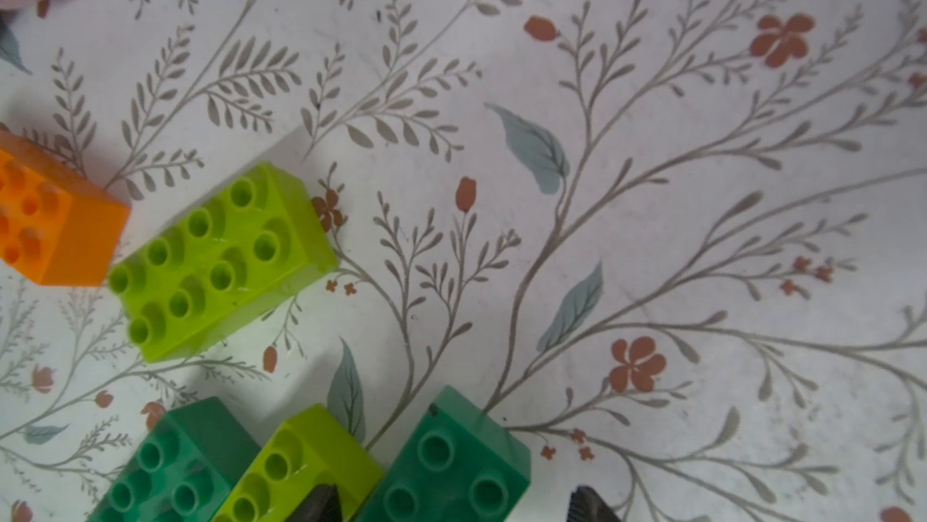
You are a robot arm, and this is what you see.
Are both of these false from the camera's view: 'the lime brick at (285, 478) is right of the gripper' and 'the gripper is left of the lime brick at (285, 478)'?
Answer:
yes
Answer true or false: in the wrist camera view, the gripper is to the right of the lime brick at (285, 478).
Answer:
true
